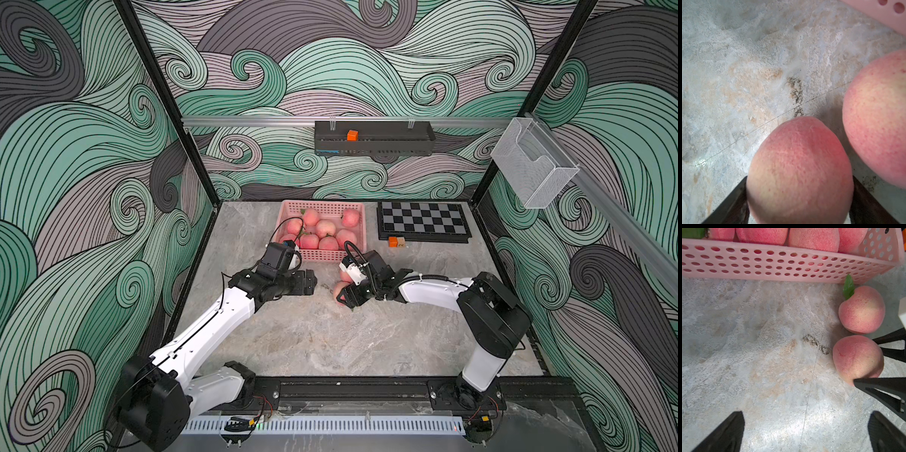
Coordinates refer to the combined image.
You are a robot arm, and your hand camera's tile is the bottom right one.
Between the point at 855,403 and the pink basket near 758,263, the one that lies farther from the camera is the point at 855,403.
Between the point at 698,259 and the point at 756,279, the nearer to the camera turns out to be the point at 698,259.
The point at 807,313 sits 25.0 centimetres from the camera.
